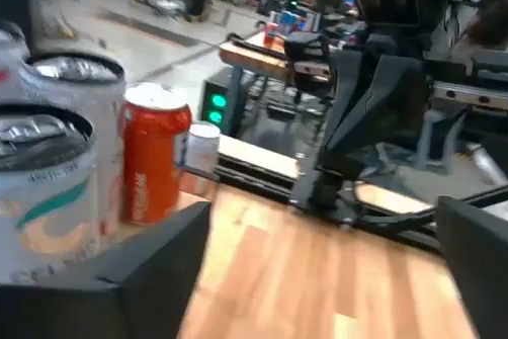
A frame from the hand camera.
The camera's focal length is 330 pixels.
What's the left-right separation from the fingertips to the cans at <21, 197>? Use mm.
Roughly 121 millimeters to the left.
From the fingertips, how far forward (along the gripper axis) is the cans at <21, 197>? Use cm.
About 2.6 centimeters, forward only.
